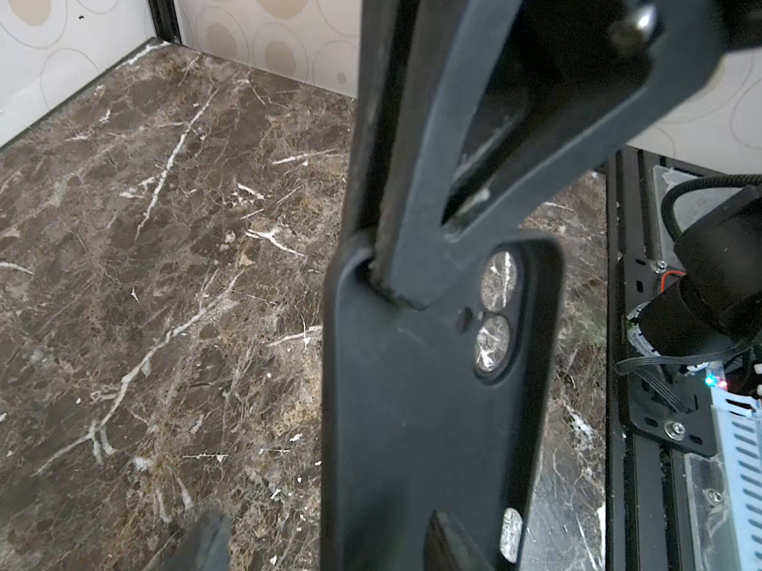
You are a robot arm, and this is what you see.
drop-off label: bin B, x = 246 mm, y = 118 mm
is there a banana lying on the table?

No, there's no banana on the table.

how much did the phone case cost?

I can't tell what the phone case cost from a photo.

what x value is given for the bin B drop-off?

The x value for bin B is 246 mm.

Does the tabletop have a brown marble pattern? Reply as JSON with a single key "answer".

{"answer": "yes"}

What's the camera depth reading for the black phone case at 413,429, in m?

0.103

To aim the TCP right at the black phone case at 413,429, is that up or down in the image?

up

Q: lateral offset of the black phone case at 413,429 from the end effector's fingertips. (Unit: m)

right: 0.024

